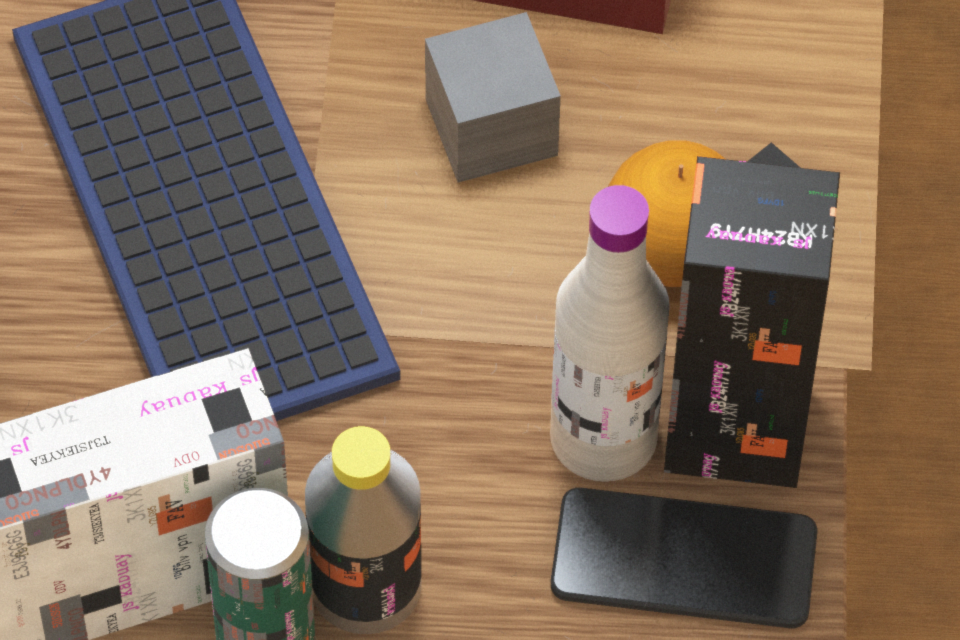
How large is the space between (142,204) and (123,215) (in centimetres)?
1.3

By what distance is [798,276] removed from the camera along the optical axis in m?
2.015

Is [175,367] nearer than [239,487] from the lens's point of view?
No

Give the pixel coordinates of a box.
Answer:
[750,320]

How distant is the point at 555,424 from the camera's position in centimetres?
218.7

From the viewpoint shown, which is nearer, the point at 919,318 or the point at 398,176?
the point at 398,176

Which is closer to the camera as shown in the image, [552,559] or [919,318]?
[552,559]

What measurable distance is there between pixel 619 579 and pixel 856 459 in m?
1.092

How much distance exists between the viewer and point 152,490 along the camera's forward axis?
2.037m

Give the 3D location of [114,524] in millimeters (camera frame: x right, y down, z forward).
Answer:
(-189, 106, 2053)

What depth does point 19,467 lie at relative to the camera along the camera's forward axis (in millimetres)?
2034

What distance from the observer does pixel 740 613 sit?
2152mm

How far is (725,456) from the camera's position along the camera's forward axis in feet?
7.155

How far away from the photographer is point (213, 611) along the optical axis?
209.7cm

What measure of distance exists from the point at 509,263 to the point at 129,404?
0.307m

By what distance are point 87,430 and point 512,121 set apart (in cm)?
35.6

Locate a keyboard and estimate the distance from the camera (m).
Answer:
(204, 197), 2.281 m

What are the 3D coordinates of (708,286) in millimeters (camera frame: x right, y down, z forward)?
(117, -17, 2034)

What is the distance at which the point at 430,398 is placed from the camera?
2230 millimetres
